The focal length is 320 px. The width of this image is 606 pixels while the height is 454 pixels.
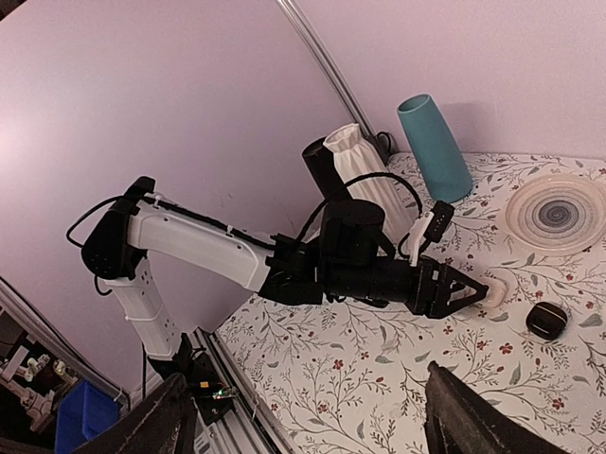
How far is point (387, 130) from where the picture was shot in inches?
34.75

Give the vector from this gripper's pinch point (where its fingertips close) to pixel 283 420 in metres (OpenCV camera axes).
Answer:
(-0.034, 0.251, 0.346)

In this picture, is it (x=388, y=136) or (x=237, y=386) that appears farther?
(x=388, y=136)

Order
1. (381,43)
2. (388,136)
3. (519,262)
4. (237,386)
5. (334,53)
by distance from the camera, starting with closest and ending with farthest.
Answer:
(519,262)
(237,386)
(381,43)
(334,53)
(388,136)

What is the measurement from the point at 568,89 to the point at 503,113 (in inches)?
6.43

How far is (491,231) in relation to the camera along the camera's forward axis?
495 millimetres

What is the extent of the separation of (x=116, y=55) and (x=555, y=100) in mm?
921

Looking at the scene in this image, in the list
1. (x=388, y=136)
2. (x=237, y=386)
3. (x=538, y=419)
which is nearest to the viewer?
(x=538, y=419)

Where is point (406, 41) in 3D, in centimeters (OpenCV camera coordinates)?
(22.7, -40.9, 61.4)

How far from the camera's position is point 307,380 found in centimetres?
48.2

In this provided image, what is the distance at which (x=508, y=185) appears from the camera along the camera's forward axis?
0.543 m

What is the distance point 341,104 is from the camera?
0.903m

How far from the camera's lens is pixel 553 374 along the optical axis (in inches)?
10.64

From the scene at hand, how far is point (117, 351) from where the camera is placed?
683 mm

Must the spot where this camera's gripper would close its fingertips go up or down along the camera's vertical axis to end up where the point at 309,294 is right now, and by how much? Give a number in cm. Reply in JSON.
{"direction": "down", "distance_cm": 3.1}

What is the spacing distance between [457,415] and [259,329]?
2.028ft

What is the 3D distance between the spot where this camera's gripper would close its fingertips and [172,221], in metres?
0.311

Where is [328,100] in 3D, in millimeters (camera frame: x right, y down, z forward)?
(68, -358, 880)

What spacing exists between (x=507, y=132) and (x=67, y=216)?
38.79 inches

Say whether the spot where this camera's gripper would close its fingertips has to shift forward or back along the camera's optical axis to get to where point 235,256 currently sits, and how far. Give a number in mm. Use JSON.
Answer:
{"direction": "forward", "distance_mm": 274}

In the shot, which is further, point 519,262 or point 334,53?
point 334,53

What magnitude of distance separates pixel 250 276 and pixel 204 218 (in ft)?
0.296

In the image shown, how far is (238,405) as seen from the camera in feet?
1.675

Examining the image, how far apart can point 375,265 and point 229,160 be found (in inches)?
20.34

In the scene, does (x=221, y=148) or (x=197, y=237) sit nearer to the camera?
(x=197, y=237)

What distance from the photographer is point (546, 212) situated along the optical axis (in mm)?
430

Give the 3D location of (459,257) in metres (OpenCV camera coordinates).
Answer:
(0.260, 0.054, 0.498)
